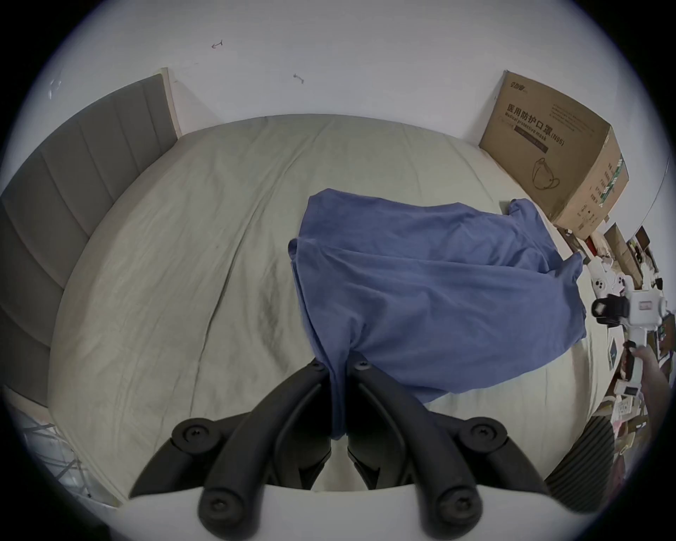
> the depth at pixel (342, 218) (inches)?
It's roughly 11.2 inches from the lens.
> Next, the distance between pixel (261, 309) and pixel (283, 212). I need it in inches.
It's about 6.2 inches.
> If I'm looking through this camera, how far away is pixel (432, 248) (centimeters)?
About 26.7 centimeters from the camera.
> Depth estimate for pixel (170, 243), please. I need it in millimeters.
The depth is 242 millimeters.
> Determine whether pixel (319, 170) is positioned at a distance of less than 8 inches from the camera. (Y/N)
N
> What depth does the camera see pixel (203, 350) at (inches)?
Approximately 6.6 inches.
